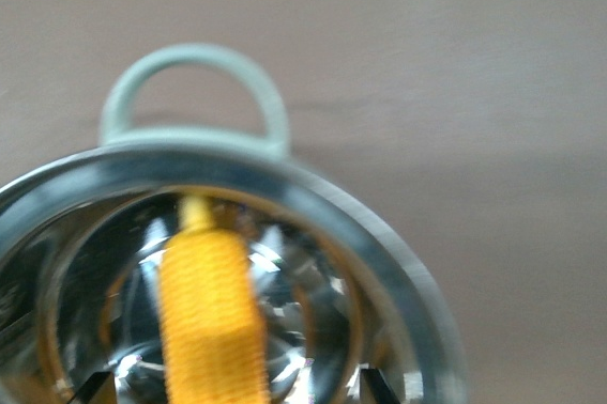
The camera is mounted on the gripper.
Prompt: How should the jaws travel relative to themselves to get to the corn at (213, 325)?
Response: left by 12 mm, up by 14 mm, forward by 18 mm

